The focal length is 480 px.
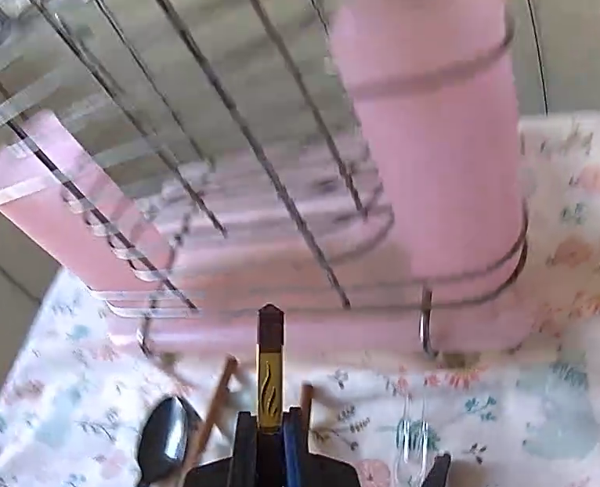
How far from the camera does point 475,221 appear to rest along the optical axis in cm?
17.3

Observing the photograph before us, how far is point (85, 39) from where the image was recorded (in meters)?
0.905

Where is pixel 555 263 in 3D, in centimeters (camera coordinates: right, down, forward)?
(14.2, 0.7, 24.3)

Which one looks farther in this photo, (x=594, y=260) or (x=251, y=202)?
(x=251, y=202)

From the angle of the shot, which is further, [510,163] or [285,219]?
[285,219]

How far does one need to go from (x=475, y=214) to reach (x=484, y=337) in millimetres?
65

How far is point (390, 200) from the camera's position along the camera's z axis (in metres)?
0.185

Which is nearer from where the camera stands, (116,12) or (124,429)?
(124,429)

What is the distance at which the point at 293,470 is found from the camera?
0.090 m

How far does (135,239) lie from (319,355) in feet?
0.428

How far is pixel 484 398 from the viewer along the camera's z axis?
0.212 meters

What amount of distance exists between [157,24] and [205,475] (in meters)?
0.971

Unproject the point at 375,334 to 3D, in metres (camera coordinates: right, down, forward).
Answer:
(0.036, 0.043, 0.226)

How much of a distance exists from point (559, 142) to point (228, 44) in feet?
2.524

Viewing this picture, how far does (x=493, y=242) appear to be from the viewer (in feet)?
0.595

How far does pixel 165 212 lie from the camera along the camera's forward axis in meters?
0.357

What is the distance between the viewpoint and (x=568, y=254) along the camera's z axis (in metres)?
0.241

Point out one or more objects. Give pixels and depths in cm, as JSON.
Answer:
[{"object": "spoon", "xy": [169, 434], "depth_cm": 25.1}]
